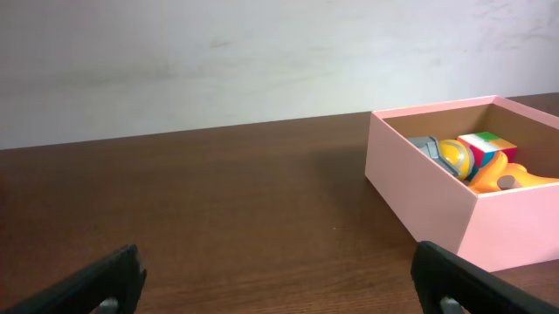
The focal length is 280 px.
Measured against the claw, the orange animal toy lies right.
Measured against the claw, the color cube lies right.
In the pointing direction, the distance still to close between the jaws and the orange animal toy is 17.9 centimetres.
